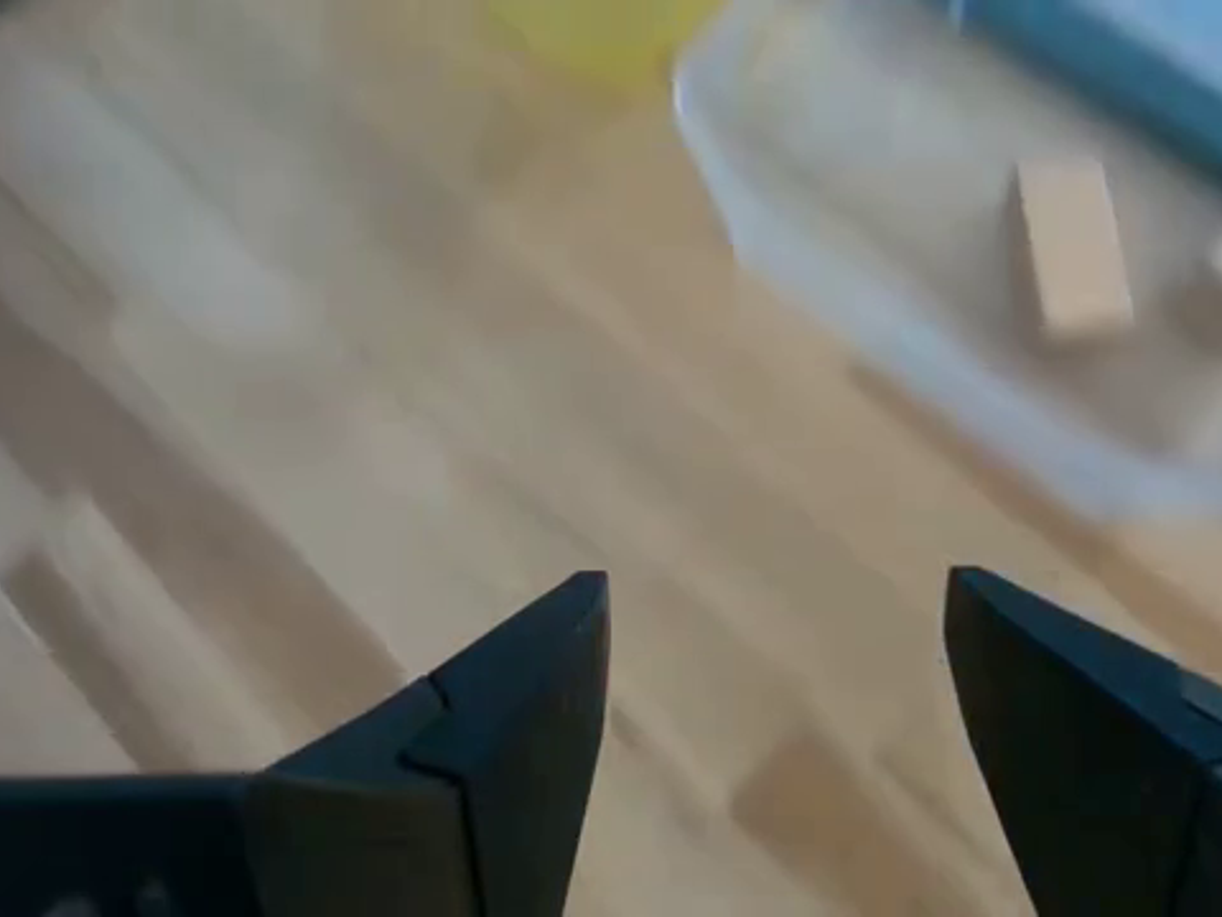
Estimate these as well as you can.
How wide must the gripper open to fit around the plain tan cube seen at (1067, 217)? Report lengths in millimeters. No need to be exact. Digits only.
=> 31
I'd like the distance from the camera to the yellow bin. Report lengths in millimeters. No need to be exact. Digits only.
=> 335
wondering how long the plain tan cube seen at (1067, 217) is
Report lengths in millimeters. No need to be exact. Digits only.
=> 65
